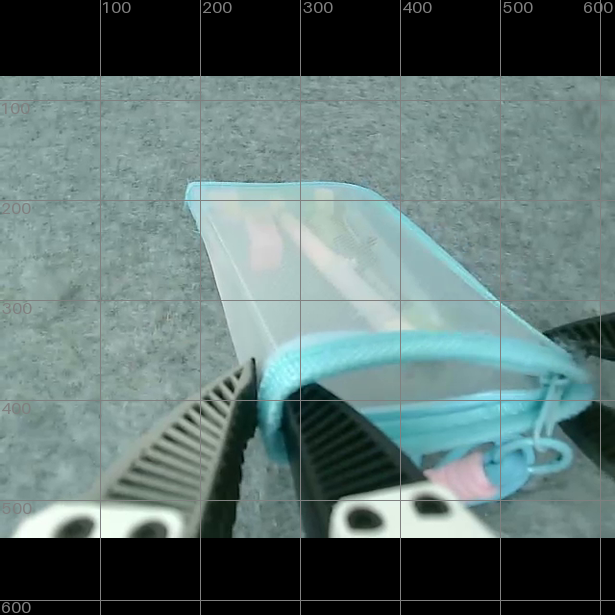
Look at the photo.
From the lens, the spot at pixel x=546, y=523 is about 20.3 centimeters away.
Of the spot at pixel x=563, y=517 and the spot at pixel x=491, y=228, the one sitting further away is the spot at pixel x=491, y=228.
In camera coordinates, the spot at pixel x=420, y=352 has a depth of 12.0 centimeters.
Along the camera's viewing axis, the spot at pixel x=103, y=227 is 23.3 centimeters out.
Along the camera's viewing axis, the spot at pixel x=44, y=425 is 19.3 centimeters out.
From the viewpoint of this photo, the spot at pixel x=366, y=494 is 7.8 centimeters away.
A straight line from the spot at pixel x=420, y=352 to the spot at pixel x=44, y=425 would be 16.7 centimeters long.
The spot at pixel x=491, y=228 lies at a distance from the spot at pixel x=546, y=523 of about 15.5 centimeters.
